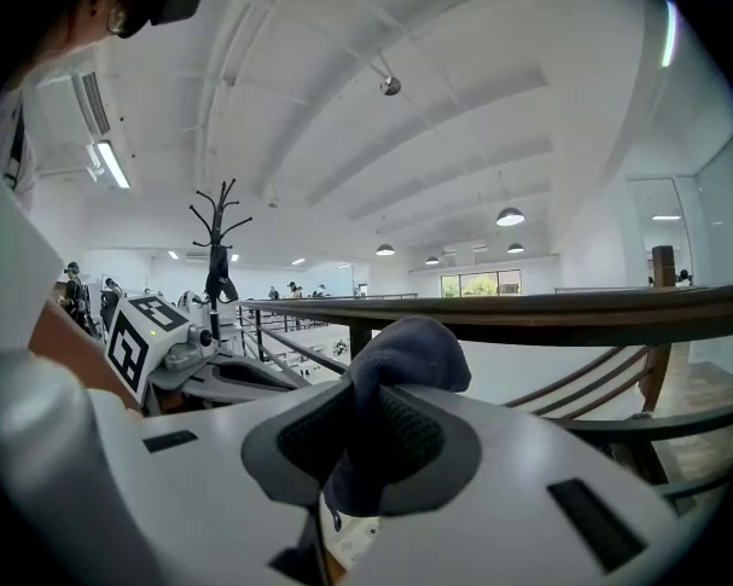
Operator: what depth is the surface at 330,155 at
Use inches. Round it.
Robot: 134 inches
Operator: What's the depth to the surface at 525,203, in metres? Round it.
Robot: 4.20 metres
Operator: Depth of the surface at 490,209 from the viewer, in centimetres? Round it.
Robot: 482 centimetres
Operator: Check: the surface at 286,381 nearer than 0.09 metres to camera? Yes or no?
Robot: No
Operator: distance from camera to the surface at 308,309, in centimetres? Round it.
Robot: 74 centimetres
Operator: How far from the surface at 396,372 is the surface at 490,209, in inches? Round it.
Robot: 263 inches
